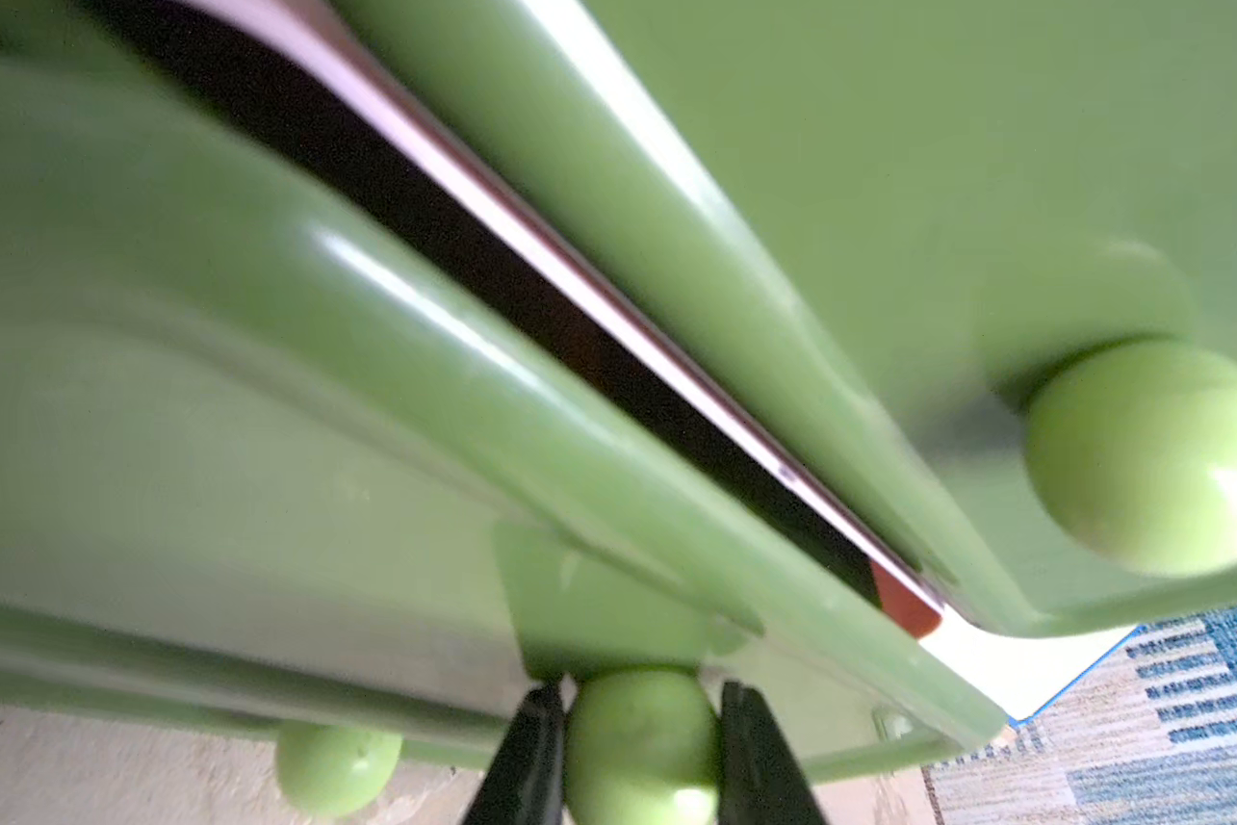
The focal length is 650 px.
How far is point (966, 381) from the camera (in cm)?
6.6
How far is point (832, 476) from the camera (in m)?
0.08
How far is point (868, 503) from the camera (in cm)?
8.7
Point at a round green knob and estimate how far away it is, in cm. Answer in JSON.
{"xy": [1162, 452], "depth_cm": 5.7}
